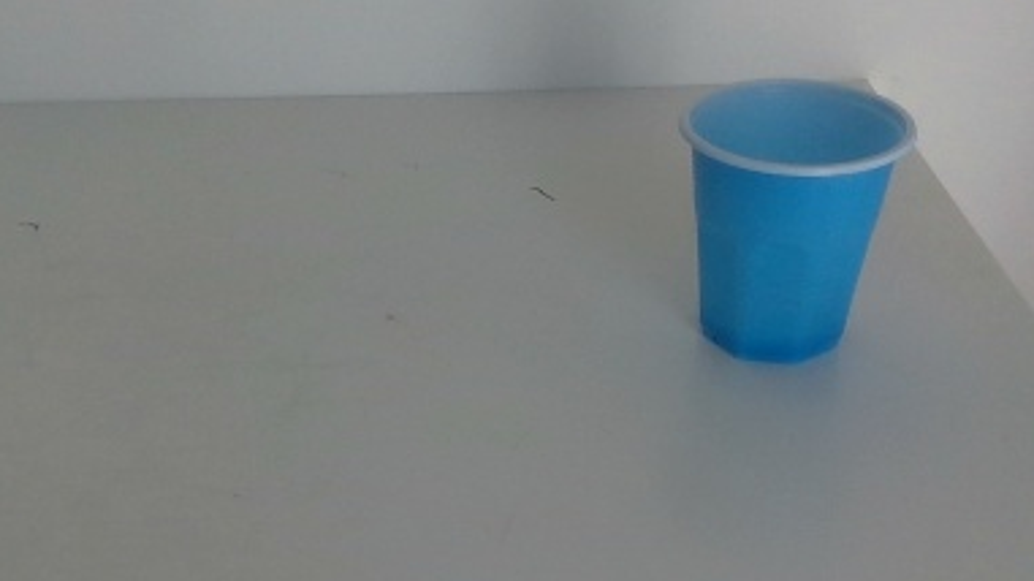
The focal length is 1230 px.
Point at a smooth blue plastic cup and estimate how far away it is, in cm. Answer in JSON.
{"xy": [793, 215], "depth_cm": 37.9}
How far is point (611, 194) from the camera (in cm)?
53.9
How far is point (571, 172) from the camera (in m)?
0.558
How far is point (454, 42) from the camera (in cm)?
62.2
